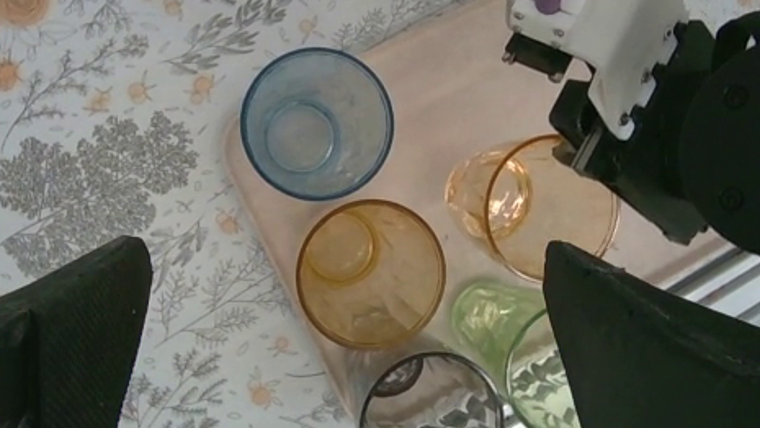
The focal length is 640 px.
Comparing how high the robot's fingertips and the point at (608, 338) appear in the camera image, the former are higher.
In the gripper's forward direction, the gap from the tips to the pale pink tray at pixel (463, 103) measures 28cm.
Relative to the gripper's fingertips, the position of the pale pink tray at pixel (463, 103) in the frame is higher.
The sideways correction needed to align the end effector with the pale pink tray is 9cm right.
